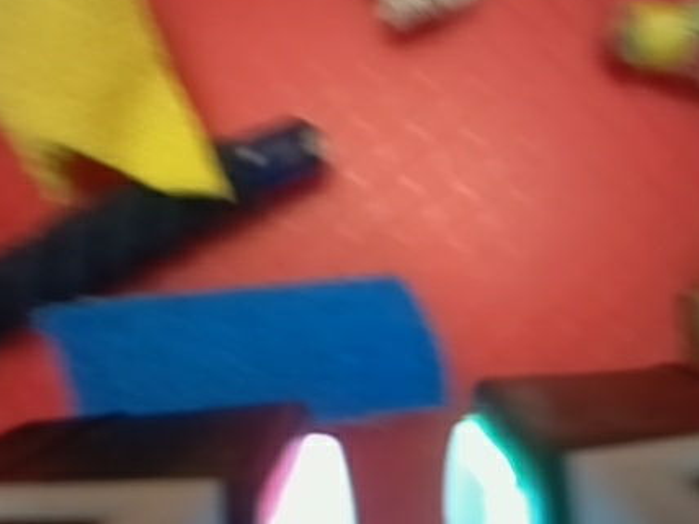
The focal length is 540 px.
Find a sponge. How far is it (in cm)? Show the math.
Location: (244, 350)
Edges: (66, 370), (437, 343)
Span in pixels = √((437 − 66)² + (370 − 343)²) = 372 px
Actual span ≈ 7.1 cm
Distance = focal length × actual span / span in pixels = 540 × 7.1 / 372 = 10.3 cm
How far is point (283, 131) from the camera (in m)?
0.111
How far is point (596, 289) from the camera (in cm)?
11.7
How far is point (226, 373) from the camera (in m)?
0.099
